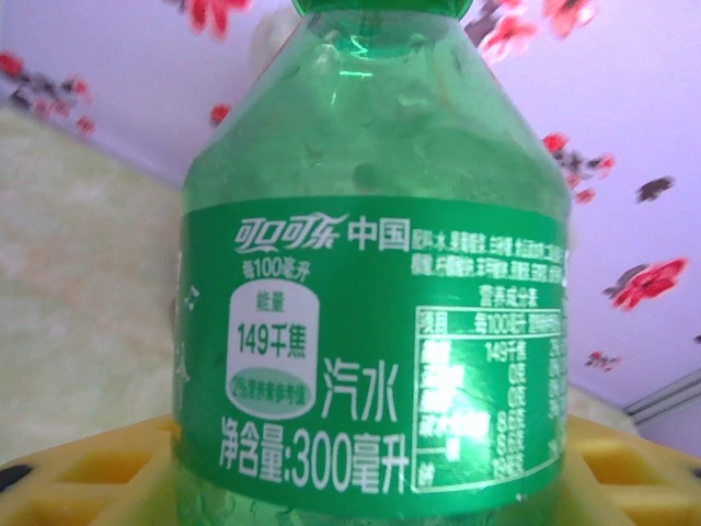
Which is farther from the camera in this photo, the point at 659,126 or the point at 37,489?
the point at 659,126

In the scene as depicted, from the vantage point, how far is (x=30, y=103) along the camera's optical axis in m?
0.516

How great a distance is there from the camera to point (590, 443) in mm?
73

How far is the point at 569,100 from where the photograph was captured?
19.66 inches

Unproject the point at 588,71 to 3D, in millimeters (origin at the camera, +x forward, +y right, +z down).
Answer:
(479, 268, -214)

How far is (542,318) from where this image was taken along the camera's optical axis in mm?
63

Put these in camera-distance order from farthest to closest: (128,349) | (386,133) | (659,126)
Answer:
(659,126)
(128,349)
(386,133)

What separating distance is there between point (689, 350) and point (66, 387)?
93.3 centimetres

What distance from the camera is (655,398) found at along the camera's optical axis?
841mm

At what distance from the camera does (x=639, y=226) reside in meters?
0.604

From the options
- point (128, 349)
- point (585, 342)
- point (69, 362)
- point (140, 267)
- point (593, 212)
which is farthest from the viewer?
point (585, 342)

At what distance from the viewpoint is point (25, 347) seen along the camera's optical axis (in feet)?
1.087

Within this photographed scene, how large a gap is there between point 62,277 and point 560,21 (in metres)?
0.554

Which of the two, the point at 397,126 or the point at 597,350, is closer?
the point at 397,126

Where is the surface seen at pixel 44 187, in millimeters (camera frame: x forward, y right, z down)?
(437, -314, -77)

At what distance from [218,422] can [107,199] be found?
490 mm

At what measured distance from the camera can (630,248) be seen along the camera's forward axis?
0.629 metres

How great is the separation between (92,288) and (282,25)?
11.46 inches

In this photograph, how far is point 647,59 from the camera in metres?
0.469

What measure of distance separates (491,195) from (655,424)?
3.384 feet

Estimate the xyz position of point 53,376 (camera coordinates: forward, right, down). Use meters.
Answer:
(0.329, -0.230, 0.088)

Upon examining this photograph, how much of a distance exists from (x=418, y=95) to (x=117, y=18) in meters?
0.528

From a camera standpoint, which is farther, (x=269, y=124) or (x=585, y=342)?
(x=585, y=342)
